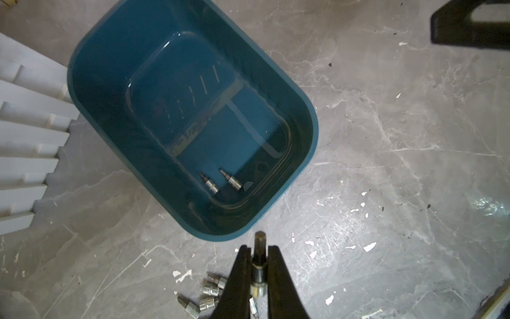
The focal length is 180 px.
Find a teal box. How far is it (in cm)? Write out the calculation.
Pixel: (105, 116)
Edge pixels: (102, 17), (279, 197)
Apparent span = sqrt((279 - 102)**2 + (197 - 17)**2) = 252 px
Physical span ~ 24.6 cm
Distance = focal length * physical span / apparent span = 180 * 24.6 / 252 = 17.6 cm
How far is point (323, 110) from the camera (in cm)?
23.9
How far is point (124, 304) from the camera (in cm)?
22.7
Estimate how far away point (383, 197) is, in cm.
23.0
